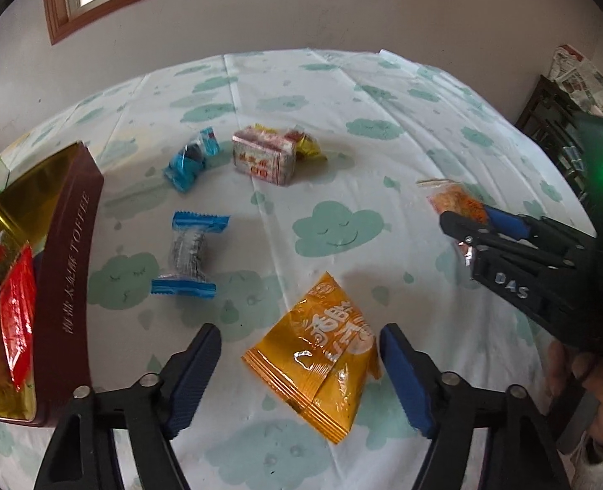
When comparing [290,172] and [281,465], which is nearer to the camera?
[281,465]

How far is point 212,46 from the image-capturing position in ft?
2.659

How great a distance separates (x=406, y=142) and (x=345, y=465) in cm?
29.1

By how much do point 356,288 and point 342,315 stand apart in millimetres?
46

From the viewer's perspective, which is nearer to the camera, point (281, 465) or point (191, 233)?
point (281, 465)

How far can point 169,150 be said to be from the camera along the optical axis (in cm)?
22.3

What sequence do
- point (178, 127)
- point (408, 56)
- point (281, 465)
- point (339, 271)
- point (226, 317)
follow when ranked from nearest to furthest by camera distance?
1. point (281, 465)
2. point (226, 317)
3. point (339, 271)
4. point (178, 127)
5. point (408, 56)

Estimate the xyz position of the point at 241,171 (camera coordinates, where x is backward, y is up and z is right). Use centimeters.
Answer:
(-20.7, 6.1, -5.0)

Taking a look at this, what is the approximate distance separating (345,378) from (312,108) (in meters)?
0.281

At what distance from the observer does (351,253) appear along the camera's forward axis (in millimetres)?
170

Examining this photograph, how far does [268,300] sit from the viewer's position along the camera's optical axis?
14.9 centimetres

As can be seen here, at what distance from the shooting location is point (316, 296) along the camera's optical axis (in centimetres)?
12.9

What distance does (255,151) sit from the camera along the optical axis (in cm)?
18.4

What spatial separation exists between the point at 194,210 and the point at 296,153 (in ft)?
0.295

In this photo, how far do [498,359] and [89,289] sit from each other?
0.301m

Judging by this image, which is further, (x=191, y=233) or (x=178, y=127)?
(x=178, y=127)

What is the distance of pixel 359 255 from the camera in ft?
0.557

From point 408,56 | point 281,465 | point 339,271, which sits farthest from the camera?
point 408,56

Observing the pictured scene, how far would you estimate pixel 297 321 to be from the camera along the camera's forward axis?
11.9cm

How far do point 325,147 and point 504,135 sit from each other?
1.199 feet

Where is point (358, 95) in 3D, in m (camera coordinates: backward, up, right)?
(-0.308, 0.206, 0.078)

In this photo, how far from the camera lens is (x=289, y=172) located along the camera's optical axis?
7.66 inches

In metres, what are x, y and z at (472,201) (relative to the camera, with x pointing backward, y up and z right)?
(-0.177, 0.038, 0.140)
